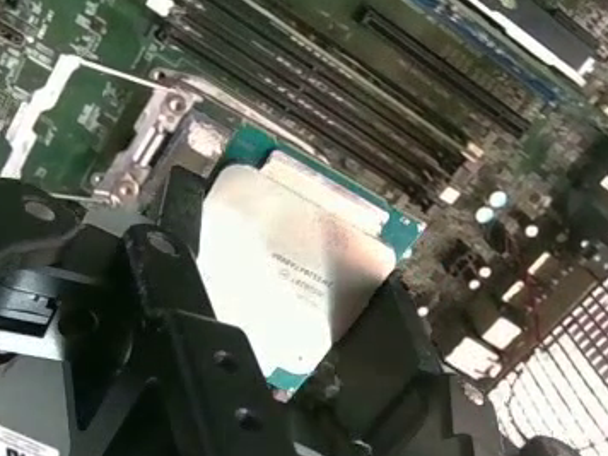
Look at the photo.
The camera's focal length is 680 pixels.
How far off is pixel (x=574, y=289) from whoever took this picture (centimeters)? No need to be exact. 33cm
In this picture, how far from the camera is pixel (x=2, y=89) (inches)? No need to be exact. 12in
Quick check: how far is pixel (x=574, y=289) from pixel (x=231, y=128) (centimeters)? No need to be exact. 18cm
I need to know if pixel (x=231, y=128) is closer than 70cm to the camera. yes
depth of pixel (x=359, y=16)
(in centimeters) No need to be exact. 30cm
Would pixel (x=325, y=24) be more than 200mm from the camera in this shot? yes
